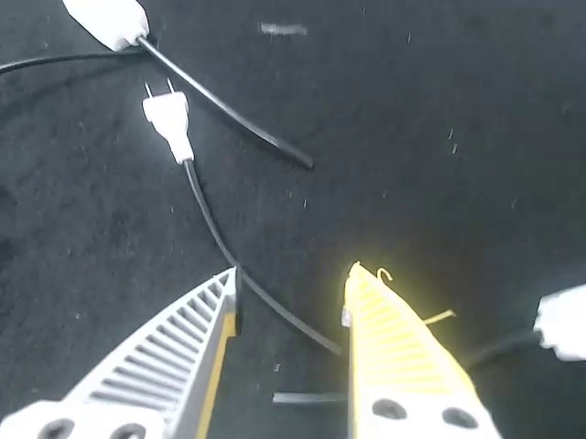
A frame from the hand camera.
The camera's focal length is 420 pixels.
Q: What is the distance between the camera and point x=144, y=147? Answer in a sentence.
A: Along the camera's viewing axis, point x=144, y=147 is 8.9 inches out.
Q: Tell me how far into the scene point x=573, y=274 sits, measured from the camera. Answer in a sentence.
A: The distance from the camera to point x=573, y=274 comes out to 8.5 inches.
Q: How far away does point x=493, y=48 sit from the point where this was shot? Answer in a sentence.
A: Point x=493, y=48 is at a depth of 11.0 inches.
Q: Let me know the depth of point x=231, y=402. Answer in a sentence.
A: The z-distance from the camera to point x=231, y=402 is 7.1 inches.
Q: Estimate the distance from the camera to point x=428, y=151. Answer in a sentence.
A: The photo places point x=428, y=151 at a depth of 9.5 inches.
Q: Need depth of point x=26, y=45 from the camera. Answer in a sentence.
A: From where the picture was taken, point x=26, y=45 is about 9.7 inches away.
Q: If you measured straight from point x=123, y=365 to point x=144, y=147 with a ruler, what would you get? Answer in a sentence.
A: Measured in 3D, the distance from point x=123, y=365 to point x=144, y=147 is 6.4 inches.
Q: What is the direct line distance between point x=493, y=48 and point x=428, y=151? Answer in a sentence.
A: The real-world distance between point x=493, y=48 and point x=428, y=151 is approximately 4.0 inches.
